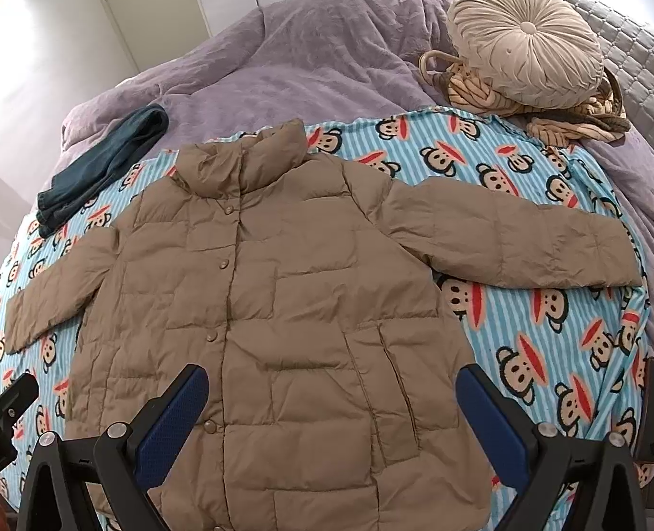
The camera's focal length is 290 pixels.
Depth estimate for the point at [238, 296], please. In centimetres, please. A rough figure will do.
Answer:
34
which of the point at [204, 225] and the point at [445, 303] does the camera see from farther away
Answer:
point at [204, 225]
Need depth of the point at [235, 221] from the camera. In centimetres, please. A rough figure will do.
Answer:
42
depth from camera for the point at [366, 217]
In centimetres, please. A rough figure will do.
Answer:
39
